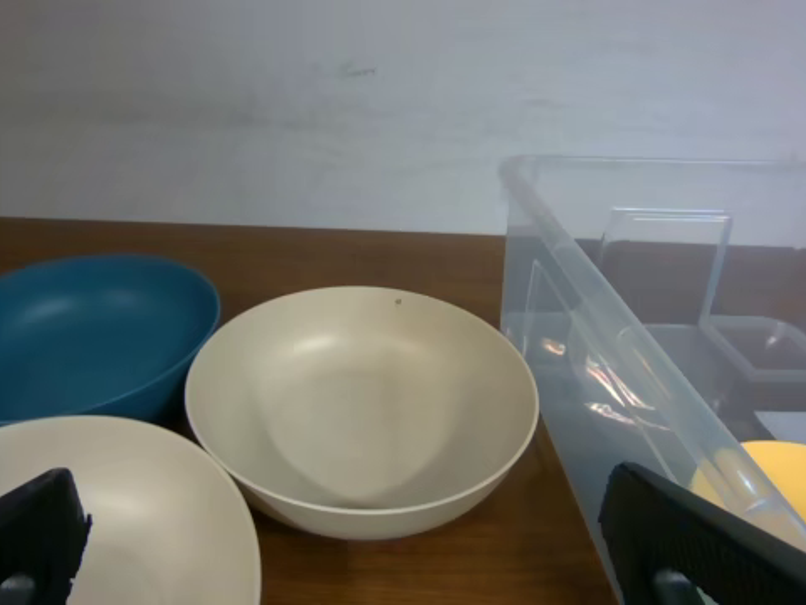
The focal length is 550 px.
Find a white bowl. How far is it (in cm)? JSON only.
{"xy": [365, 394], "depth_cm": 37.8}
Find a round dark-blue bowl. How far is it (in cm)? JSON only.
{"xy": [69, 338], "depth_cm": 43.0}
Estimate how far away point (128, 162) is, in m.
0.61
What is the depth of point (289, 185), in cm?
61.3
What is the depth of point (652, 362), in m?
0.19
